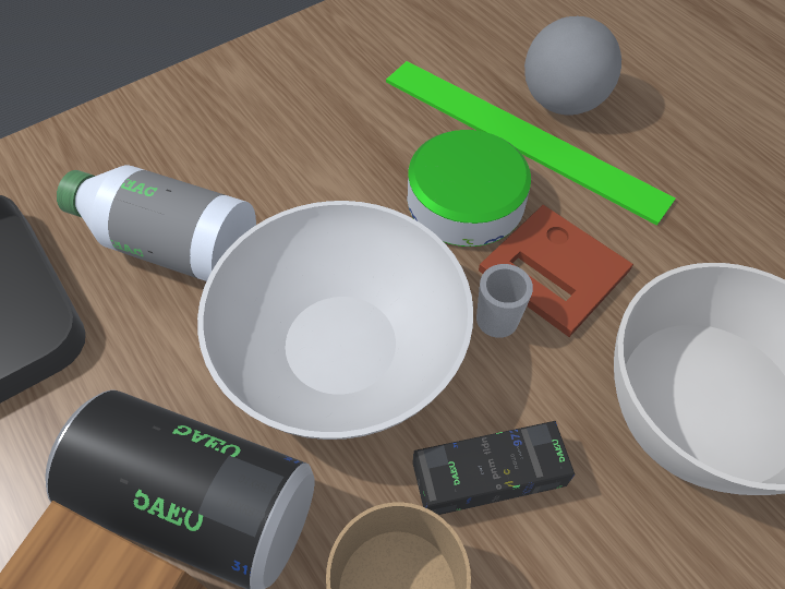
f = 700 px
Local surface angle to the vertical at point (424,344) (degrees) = 50
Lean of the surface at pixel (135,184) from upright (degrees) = 85
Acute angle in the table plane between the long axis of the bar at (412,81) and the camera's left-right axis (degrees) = 37
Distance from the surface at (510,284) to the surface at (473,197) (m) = 0.067
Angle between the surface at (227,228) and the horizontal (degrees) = 89
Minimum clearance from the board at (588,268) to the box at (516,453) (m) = 0.069
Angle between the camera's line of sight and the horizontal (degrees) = 58
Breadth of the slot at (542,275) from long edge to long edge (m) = 0.012
